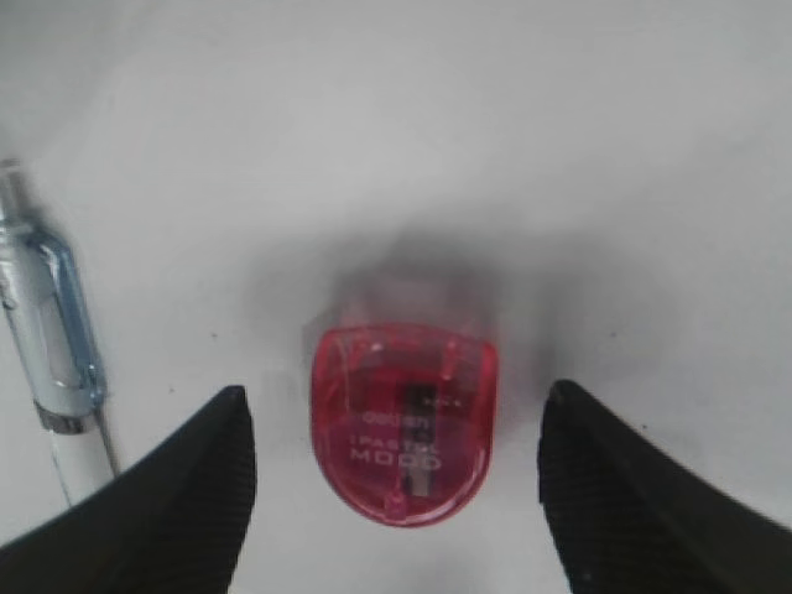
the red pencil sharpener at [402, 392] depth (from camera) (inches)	4.6
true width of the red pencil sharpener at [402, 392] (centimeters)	3.6
